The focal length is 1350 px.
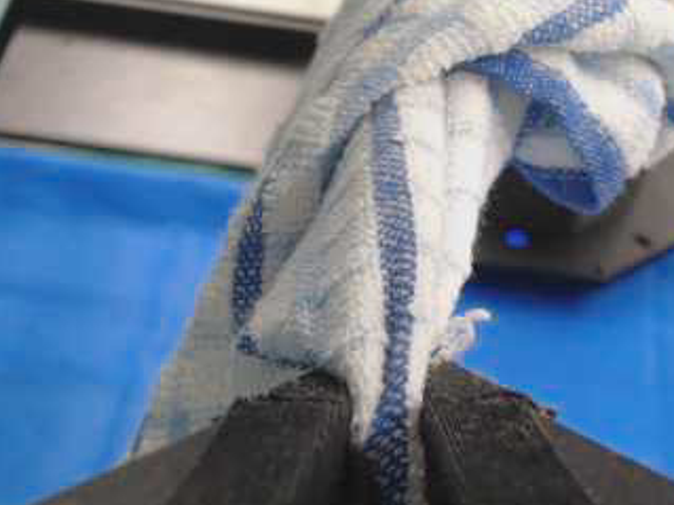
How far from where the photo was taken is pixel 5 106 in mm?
690

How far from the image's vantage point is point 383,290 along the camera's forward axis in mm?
121

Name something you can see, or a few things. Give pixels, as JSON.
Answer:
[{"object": "towel", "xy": [419, 161]}]

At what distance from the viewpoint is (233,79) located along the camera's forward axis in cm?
71.4

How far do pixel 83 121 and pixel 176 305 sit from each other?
0.132m

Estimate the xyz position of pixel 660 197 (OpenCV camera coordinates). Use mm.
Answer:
(159, -27, 661)

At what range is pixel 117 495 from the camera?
8.2 cm

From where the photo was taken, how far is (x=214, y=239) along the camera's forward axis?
634mm

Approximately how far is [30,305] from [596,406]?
0.831ft

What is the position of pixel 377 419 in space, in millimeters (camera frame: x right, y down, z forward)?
(3, 14, 114)

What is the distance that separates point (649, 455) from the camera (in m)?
0.551

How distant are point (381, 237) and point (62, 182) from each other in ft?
1.801

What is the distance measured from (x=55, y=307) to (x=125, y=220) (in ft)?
0.196

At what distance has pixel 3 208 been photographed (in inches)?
25.29

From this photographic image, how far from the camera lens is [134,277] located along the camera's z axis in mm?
616
